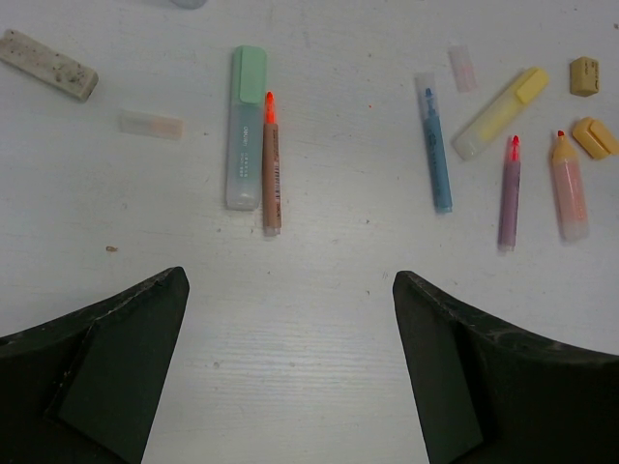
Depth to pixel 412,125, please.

around 31.8 cm

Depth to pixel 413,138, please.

around 31.7 cm

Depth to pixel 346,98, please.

around 30.3 cm

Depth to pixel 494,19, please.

around 35.0 cm

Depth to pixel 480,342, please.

around 7.9 cm

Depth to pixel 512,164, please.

around 33.4 cm

